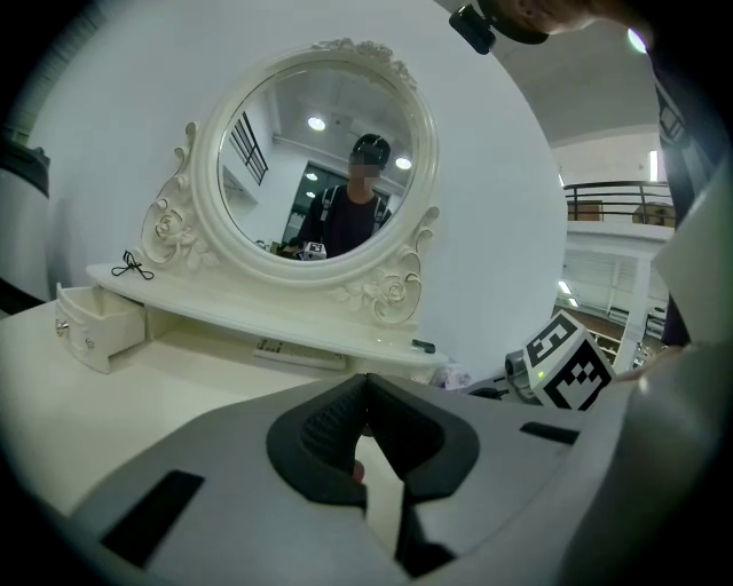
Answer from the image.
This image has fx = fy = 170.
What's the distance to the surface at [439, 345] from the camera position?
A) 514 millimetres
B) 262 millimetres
A
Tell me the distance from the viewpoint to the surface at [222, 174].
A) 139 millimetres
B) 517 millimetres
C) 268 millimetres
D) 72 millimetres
C
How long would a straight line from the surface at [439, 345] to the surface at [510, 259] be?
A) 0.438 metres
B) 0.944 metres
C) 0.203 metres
A
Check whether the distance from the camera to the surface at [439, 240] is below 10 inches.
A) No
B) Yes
A
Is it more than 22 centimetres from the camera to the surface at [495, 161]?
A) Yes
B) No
A
